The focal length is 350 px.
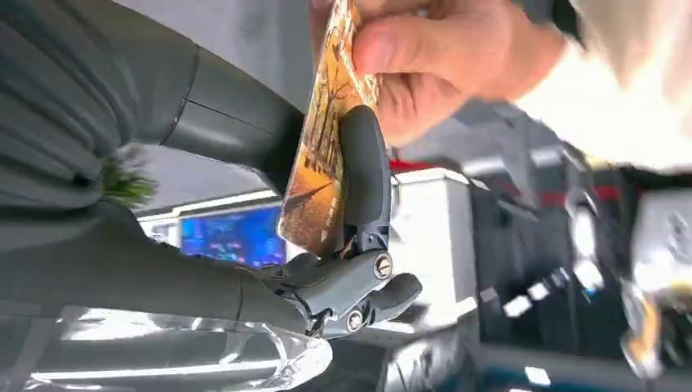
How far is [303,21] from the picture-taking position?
3.672ft

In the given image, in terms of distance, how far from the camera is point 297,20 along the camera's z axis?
1.116 metres

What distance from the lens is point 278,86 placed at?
1180 mm
